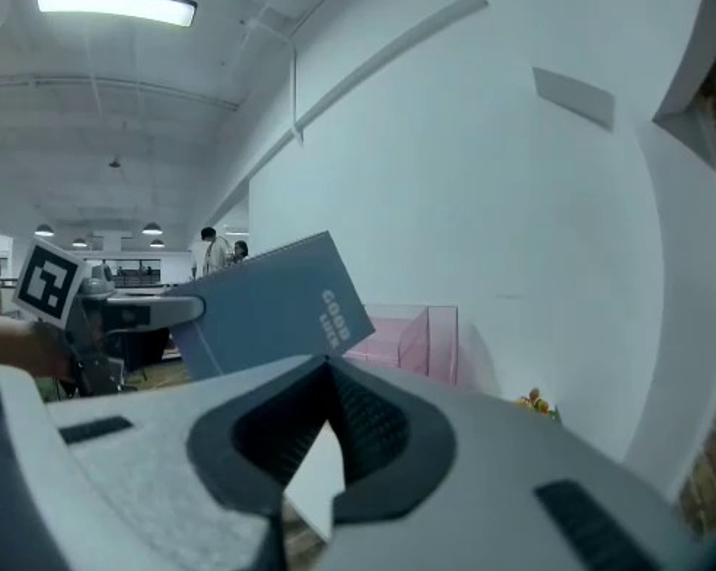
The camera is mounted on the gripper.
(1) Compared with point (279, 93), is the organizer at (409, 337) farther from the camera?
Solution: nope
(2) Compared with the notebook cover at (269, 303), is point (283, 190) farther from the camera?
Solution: yep
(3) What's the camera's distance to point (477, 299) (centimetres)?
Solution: The camera is 65.4 centimetres from point (477, 299).
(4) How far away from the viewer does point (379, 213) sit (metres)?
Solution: Looks like 0.865 metres.
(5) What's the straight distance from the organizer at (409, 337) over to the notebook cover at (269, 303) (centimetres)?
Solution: Approximately 34.5 centimetres.
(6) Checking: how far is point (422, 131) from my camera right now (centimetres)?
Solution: It's about 67.9 centimetres away.
